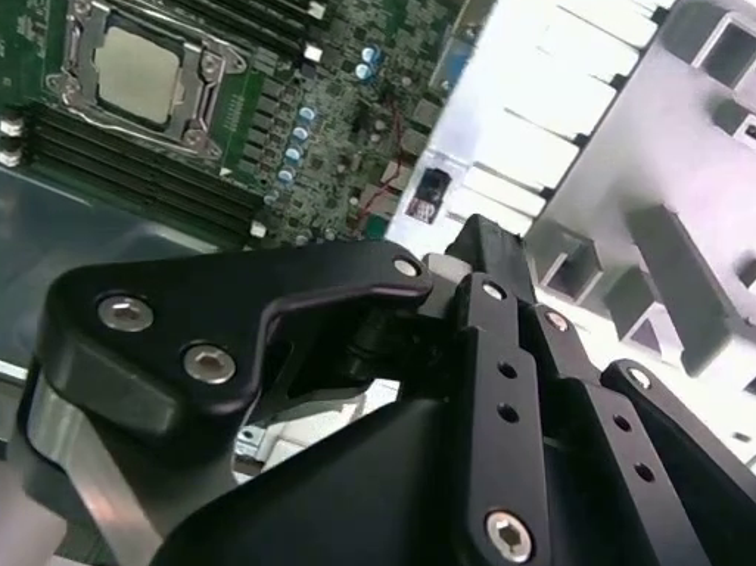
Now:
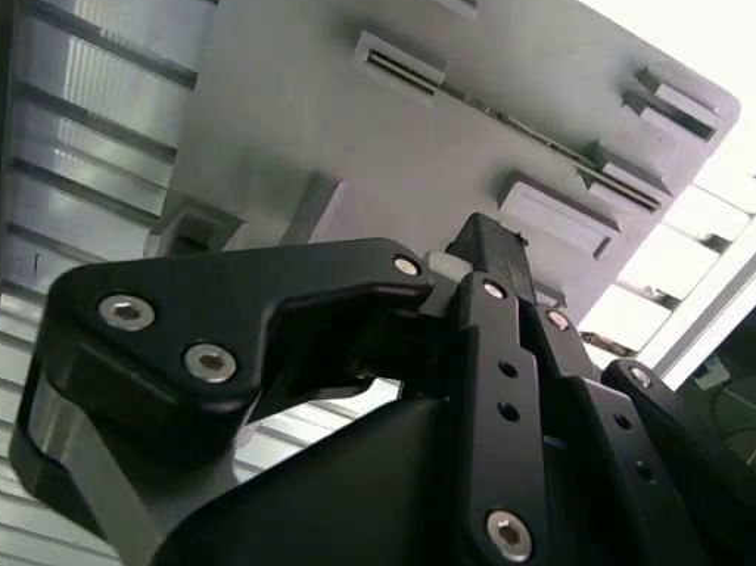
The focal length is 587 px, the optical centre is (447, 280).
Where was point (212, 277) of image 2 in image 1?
on the gripper
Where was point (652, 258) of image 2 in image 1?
out of view
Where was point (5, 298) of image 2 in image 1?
hidden
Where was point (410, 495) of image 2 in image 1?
on the gripper
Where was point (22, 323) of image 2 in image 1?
hidden
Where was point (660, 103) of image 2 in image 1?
out of view
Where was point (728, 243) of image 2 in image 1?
out of view
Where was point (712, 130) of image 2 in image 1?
out of view
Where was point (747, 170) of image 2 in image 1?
out of view
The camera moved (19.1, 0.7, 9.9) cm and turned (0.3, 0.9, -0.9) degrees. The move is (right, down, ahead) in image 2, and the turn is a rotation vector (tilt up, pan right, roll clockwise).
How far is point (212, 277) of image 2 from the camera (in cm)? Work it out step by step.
Same point in image 1: it moves with the camera, so can't triangulate
Estimated depth ≈ 8.8 cm
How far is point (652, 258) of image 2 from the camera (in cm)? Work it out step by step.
Same point in image 1: out of view, so can't triangulate
Estimated depth ≈ 29.8 cm
